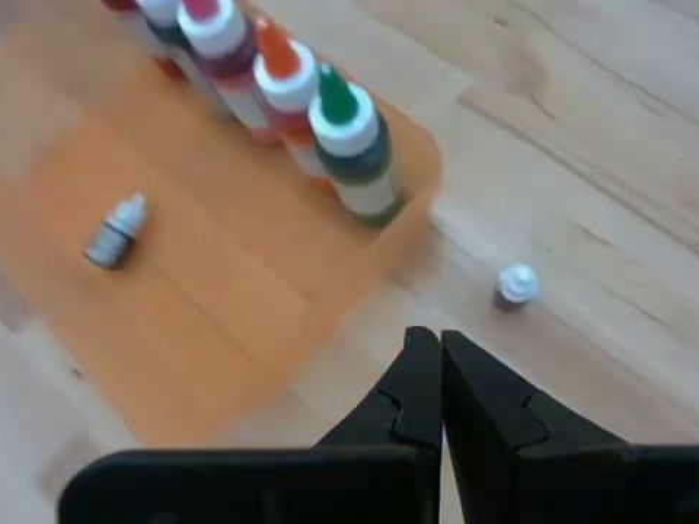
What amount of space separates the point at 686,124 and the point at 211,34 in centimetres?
26.7

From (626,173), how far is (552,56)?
91mm

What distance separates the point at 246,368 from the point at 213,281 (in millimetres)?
58

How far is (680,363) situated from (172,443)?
0.279 metres

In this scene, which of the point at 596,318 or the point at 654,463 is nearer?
the point at 654,463

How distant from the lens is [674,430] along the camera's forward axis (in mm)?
224

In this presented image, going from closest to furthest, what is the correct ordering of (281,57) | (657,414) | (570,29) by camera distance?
(281,57), (657,414), (570,29)

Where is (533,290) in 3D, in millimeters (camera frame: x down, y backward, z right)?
(14, -223, 90)

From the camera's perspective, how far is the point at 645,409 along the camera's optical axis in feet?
0.752

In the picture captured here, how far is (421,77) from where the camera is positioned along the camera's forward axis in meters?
0.306

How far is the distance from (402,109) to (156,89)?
0.175 meters

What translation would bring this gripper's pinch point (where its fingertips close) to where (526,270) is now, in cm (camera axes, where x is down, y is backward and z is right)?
(-1.5, -11.6, 6.5)

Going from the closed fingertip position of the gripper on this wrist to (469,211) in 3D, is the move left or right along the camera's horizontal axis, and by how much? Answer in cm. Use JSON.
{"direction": "right", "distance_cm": 5.0}

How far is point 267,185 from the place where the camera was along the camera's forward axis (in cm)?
30.6

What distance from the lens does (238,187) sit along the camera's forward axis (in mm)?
310

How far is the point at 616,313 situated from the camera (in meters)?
0.245

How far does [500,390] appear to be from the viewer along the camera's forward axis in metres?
0.072

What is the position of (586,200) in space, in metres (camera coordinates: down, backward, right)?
(-0.036, -0.264, 0.137)

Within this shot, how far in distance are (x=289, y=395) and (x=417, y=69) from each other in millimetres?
219

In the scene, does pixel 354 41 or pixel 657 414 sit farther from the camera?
pixel 354 41

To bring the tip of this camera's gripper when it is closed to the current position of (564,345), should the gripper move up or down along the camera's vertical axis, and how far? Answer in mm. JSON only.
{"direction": "down", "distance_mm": 26}

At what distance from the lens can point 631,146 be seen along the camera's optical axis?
0.875 ft

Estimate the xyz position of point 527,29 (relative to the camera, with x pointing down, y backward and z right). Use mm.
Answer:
(-152, -301, 117)

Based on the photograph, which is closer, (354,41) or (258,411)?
(258,411)

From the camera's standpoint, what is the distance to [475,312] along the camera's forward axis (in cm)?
26.0

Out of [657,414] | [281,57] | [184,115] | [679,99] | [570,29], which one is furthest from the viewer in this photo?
[184,115]

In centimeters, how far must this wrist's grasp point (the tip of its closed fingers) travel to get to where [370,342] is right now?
16.2
